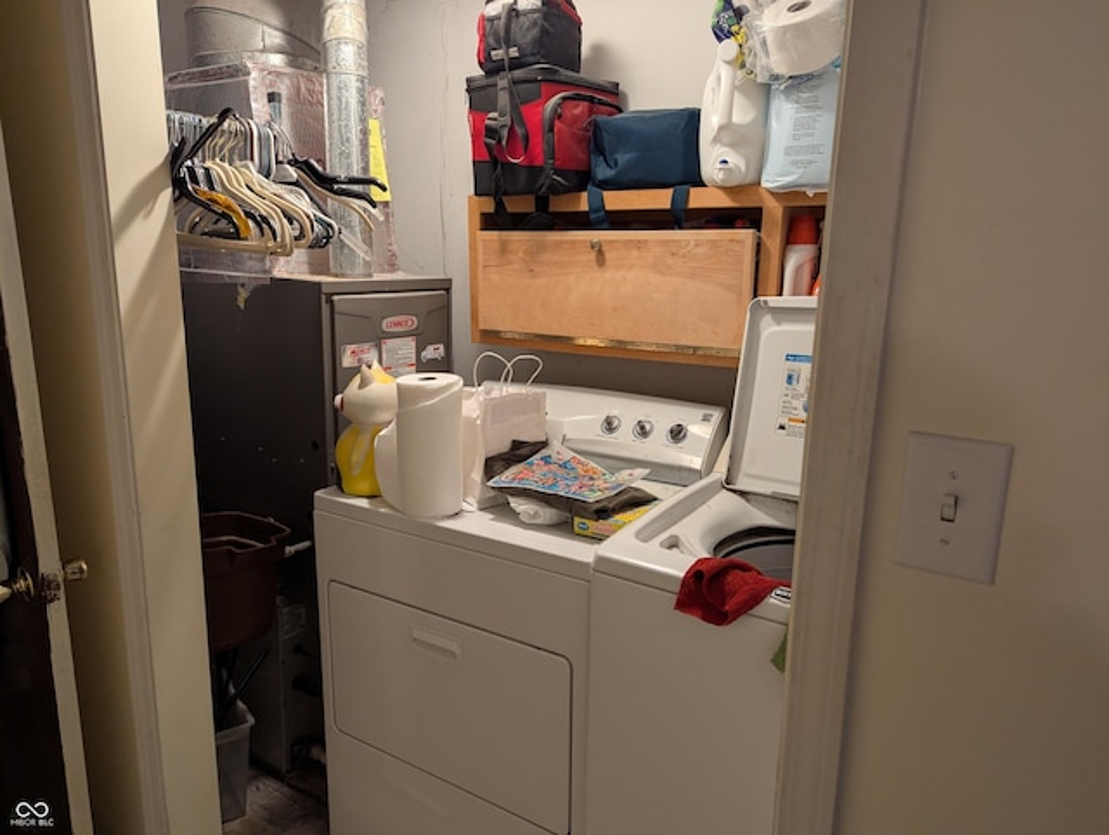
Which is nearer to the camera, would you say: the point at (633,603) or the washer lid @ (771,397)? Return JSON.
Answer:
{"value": "point at (633,603)"}
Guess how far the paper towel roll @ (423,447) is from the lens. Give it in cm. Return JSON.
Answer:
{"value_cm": 189}
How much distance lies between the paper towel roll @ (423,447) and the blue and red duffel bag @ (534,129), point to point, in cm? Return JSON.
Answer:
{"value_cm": 78}
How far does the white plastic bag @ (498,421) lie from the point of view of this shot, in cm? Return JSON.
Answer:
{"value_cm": 204}
